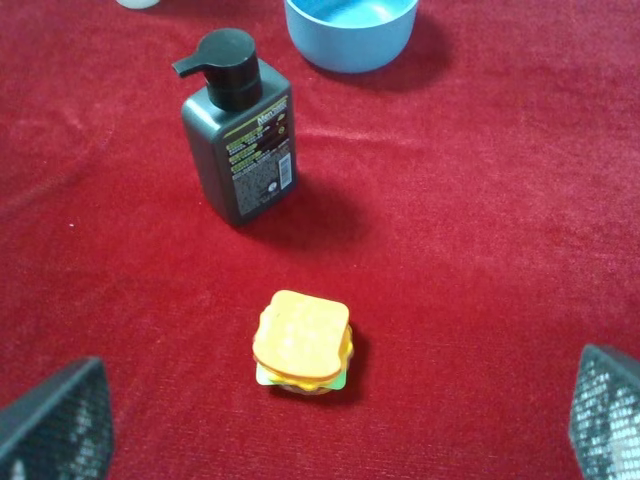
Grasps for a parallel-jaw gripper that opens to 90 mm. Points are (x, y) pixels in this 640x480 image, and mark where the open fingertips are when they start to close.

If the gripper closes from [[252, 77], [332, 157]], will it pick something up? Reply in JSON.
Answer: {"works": false, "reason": "finger_hits_object"}

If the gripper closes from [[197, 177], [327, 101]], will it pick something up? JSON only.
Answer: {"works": false, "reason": "misses"}

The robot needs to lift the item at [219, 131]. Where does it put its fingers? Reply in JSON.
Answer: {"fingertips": [[161, 136], [289, 66]]}

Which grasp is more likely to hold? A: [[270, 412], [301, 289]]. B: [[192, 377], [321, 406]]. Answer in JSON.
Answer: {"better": "A", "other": "slips"}

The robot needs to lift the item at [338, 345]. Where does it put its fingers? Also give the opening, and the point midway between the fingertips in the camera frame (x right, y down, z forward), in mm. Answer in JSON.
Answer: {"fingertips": [[243, 338], [369, 363]], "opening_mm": 80, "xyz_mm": [-8, 66, 372]}

